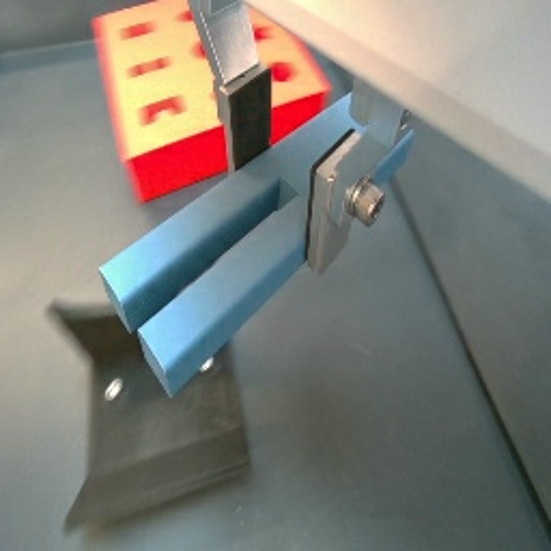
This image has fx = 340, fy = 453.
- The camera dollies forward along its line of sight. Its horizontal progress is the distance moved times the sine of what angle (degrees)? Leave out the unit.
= 34
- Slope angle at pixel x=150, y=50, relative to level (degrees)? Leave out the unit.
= 0
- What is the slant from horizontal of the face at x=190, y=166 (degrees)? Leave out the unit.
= 90
